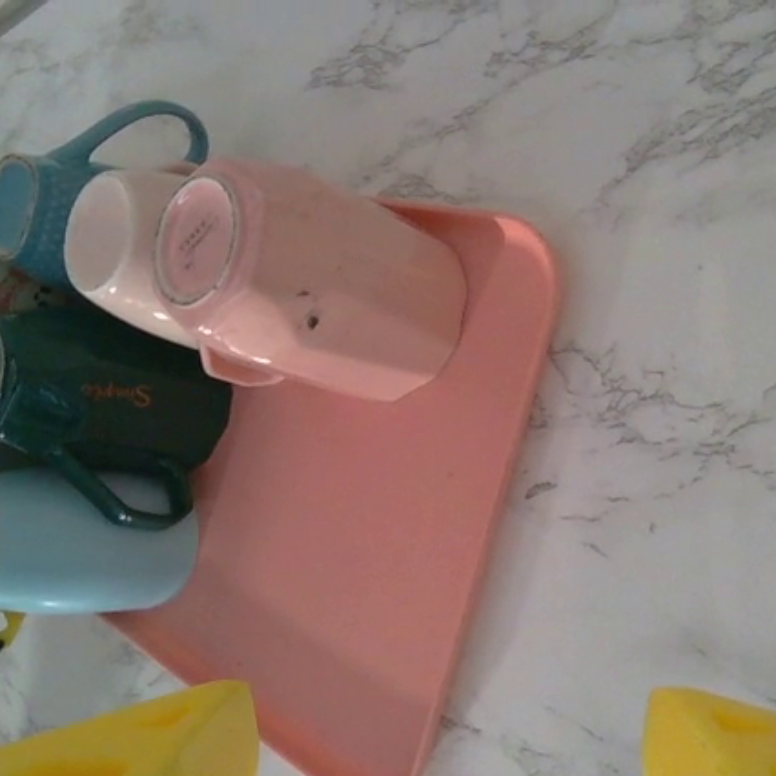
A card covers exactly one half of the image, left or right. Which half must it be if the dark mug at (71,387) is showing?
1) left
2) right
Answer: 2
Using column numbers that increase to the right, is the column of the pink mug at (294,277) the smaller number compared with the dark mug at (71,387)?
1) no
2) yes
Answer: 1
